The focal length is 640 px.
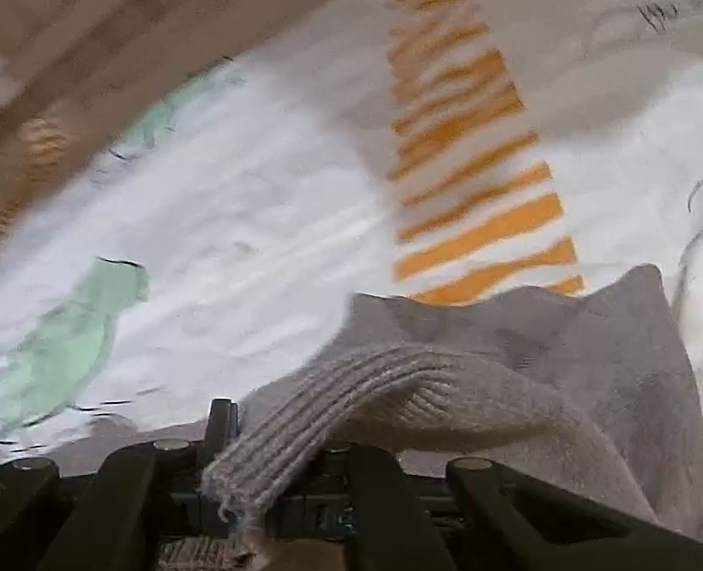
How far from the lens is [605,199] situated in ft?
0.934

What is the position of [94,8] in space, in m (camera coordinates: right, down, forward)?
(-0.499, -0.560, 1.116)

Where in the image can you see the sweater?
(500, 393)

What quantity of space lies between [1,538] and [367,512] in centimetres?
4.6

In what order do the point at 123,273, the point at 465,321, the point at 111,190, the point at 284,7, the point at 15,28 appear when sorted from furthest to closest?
the point at 15,28
the point at 284,7
the point at 111,190
the point at 123,273
the point at 465,321

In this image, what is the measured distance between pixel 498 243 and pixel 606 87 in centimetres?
12.0

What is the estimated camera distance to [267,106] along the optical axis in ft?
2.124

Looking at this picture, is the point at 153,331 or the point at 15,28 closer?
the point at 153,331

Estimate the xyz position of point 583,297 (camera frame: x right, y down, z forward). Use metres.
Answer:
(0.095, 0.005, 0.247)

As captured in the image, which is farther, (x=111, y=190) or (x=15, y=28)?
(x=15, y=28)

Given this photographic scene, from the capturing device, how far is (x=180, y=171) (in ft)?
2.233

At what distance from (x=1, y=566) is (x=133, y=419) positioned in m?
0.359

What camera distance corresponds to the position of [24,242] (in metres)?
0.907

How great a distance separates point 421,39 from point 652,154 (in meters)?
0.308

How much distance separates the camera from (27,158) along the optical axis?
120.7 cm

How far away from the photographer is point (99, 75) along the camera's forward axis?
1.201 metres

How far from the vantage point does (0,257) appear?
922mm

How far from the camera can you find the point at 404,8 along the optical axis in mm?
613
